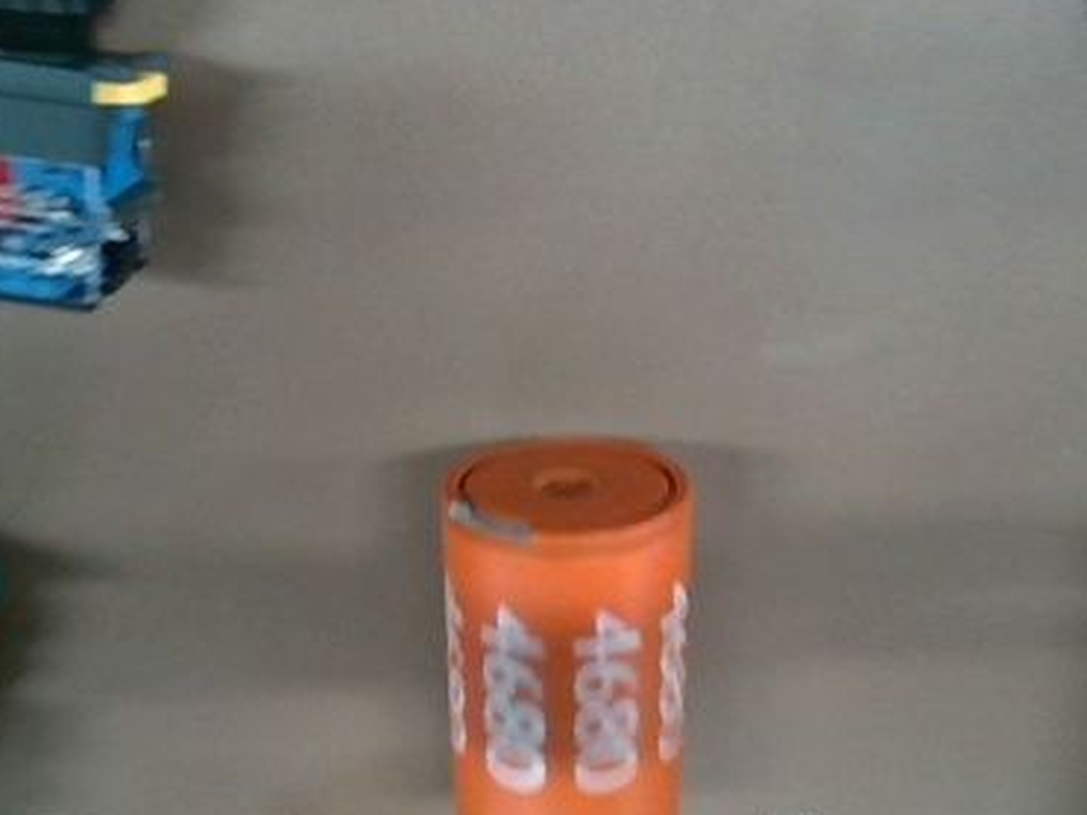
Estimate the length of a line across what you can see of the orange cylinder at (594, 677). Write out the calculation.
Real size ≈ 4.2 cm
Opposite edges: (449, 677), (684, 677)
Size in pixels = 684 - 449 = 235 px
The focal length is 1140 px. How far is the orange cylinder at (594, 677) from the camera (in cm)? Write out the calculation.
Distance from the camera = focal length × real size / size in pixels = 1140 × 4.2 / 235 = 20.4 cm
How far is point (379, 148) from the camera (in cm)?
20.7
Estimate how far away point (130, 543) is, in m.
0.235
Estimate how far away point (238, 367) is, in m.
0.222
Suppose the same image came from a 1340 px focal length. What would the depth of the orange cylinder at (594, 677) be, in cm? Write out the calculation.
Distance from the camera = focal length × real size / size in pixels = 1340 × 4.2 / 235 = 23.9 cm
